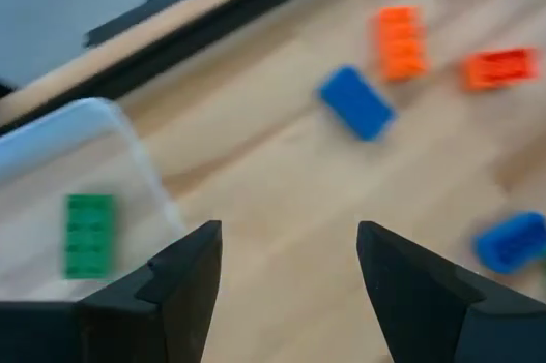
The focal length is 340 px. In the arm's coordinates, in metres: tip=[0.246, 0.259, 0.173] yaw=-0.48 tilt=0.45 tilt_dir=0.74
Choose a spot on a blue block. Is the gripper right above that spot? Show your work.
Blue block: pixel (356, 103)
Where the gripper would land: (243, 216)
Gap right in the picture: about 0.097 m
Gap up in the picture: about 0.098 m
Picture right, in the arm's axes = (cos(yaw), sin(yaw)) = (cos(-0.48), sin(-0.48)) = (0.887, -0.462)
Picture up, in the arm's axes = (-sin(yaw), cos(yaw)) = (0.462, 0.887)
Move = gap right * picture right + gap up * picture up = 0.097 * (0.887, -0.462) + 0.098 * (0.462, 0.887) = (0.131, 0.042) m
New position = tip + move = (0.246, 0.259) + (0.131, 0.042) = (0.377, 0.301) m
Distance to move = sqrt(0.131^2 + 0.042^2) = 0.138 m
Lined up (within 0.02 m)? 0.138 >= 0.02, so no
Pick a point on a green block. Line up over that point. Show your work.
Green block: pixel (89, 208)
Where the gripper would land: (243, 216)
Gap right in the picture: about -0.119 m
Gap up in the picture: about 0.008 m
Picture right, in the arm's axes = (cos(yaw), sin(yaw)) = (cos(-0.48), sin(-0.48)) = (0.887, -0.462)
Picture up, in the arm's axes = (-sin(yaw), cos(yaw)) = (0.462, 0.887)
Move = gap right * picture right + gap up * picture up = -0.119 * (0.887, -0.462) + 0.008 * (0.462, 0.887) = (-0.102, 0.062) m
New position = tip + move = (0.246, 0.259) + (-0.102, 0.062) = (0.144, 0.321) m
Distance to move = sqrt((-0.102)^2 + 0.062^2) = 0.119 m
Lined up already (within 0.02 m)? 0.119 >= 0.02, so no
